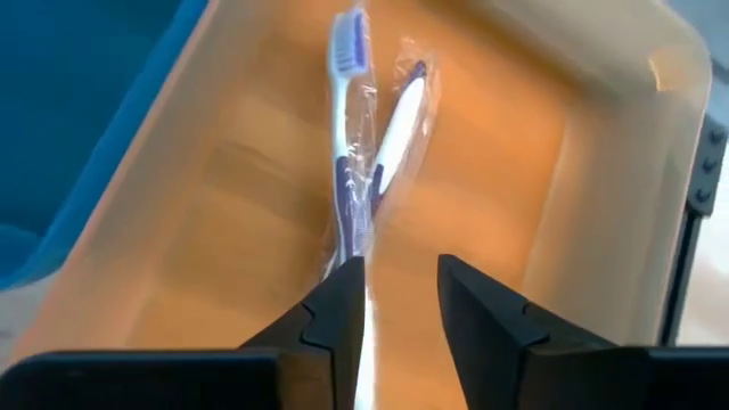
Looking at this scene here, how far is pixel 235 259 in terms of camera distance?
153 millimetres

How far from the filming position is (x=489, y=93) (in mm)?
203

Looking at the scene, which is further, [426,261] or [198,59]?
[426,261]

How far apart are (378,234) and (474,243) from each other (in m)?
0.053

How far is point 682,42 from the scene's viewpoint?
0.163m

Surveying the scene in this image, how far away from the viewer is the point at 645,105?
17.9 cm

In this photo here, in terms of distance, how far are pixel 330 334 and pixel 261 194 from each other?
0.108 meters

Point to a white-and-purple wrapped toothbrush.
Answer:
(346,136)

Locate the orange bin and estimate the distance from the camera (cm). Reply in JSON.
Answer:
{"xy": [535, 171], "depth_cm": 21.0}

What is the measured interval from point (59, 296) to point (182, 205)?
52mm

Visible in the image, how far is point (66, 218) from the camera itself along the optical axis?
3.18 inches

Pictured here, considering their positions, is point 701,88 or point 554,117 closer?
point 701,88

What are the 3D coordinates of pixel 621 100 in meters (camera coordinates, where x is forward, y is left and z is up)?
(0.190, -0.129, 0.054)

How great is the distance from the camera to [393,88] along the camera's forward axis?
18.3 centimetres

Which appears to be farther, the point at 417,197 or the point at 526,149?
the point at 526,149

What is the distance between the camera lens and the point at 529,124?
211mm

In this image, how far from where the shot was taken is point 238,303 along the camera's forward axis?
0.499 feet

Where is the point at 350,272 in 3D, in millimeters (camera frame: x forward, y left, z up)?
(91, 5, -16)

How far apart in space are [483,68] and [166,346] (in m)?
0.201
